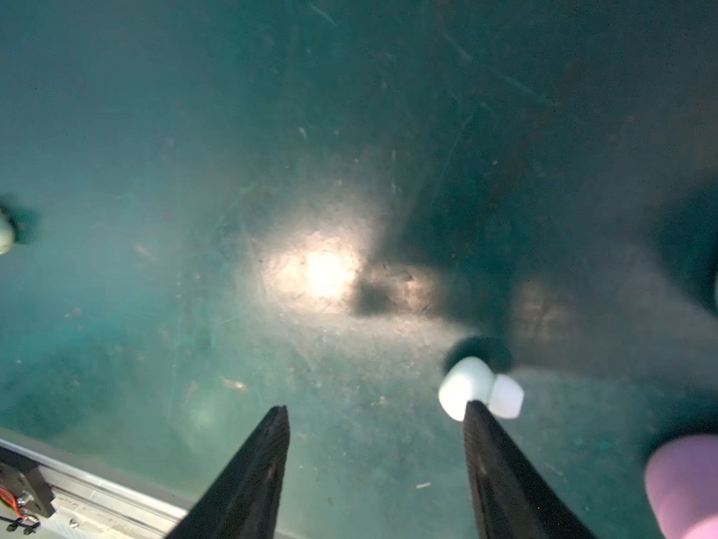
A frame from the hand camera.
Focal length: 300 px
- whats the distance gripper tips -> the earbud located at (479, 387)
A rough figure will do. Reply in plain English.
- Straight-line range from the fingertips to the earbud located at (479, 387): 3 cm.
